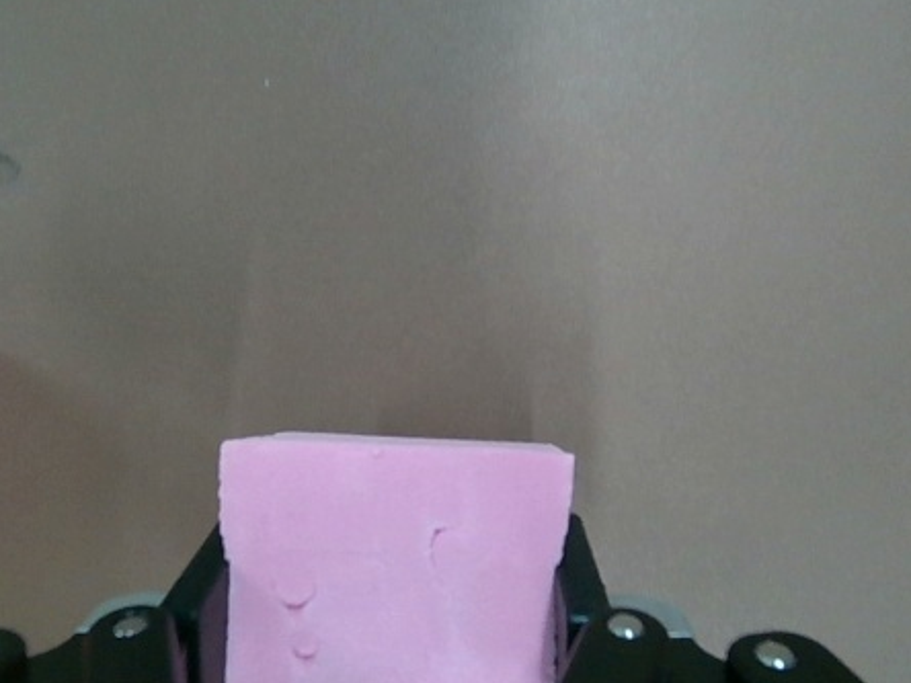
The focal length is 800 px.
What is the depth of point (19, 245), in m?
0.219
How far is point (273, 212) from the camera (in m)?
0.219
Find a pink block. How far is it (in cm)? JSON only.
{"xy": [392, 573], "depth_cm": 13.4}
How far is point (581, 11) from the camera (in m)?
0.229
